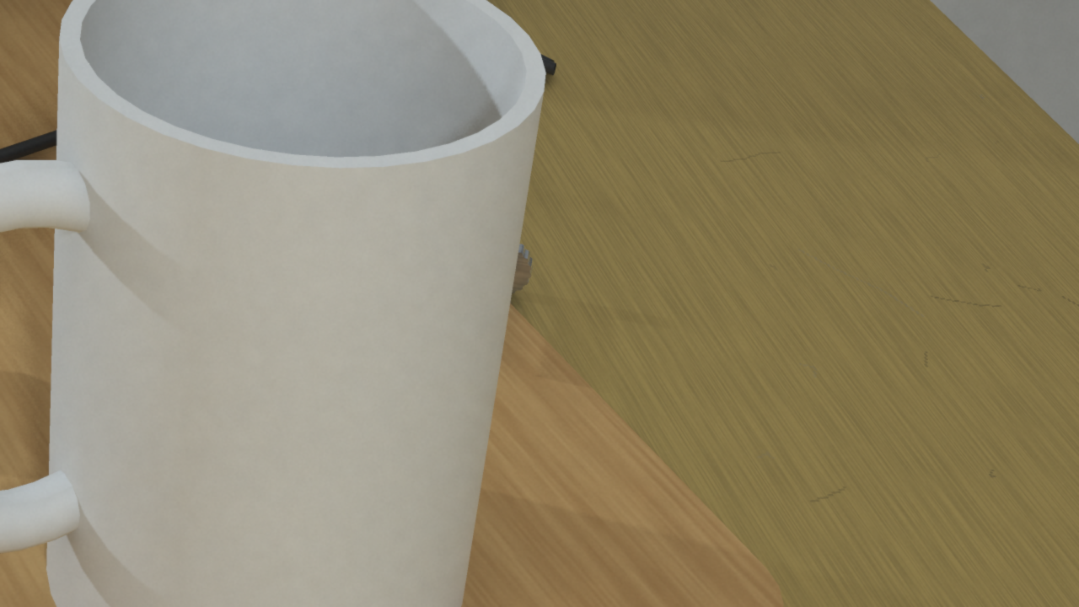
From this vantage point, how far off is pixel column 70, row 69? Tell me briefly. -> Close to 12.3 inches.
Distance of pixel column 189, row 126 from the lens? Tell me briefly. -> 14.4 inches.
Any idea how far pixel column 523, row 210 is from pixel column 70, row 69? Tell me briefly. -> Around 2.8 inches.
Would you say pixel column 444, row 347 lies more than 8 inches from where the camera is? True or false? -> True
